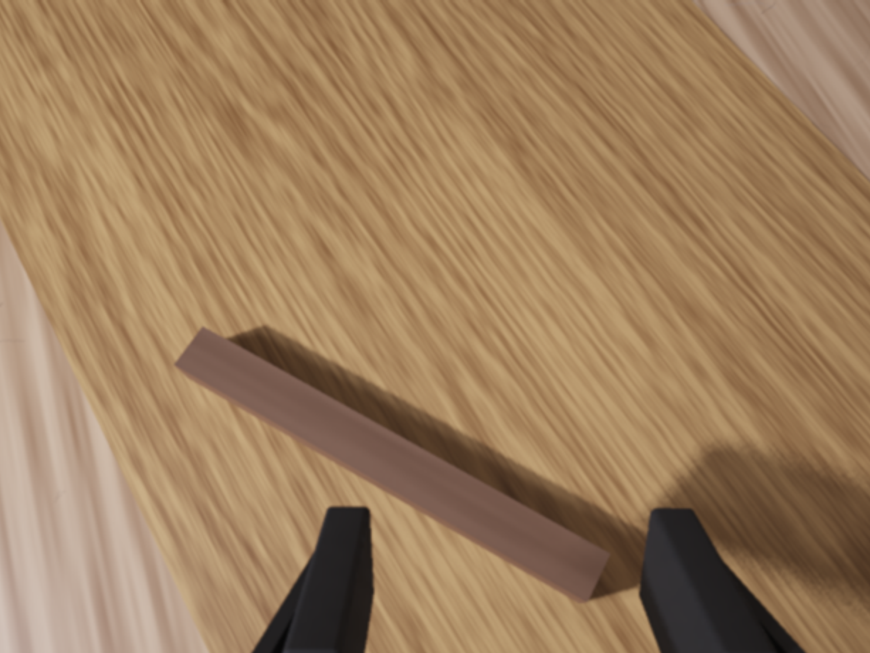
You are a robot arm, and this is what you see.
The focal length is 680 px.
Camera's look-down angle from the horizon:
66°
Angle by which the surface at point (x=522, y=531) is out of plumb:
90°
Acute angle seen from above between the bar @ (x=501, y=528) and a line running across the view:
30°
